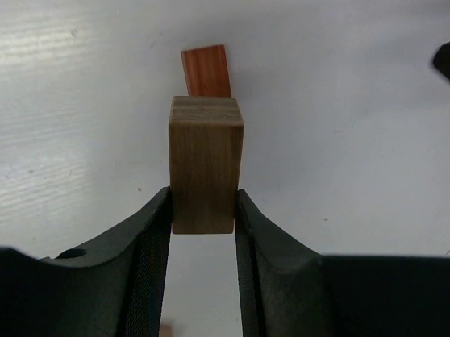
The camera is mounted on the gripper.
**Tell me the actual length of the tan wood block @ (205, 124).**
close to 6.3cm

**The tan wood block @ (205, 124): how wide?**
The tan wood block @ (205, 124): about 2.9cm.

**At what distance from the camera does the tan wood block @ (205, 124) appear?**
Somewhere near 12.2cm.

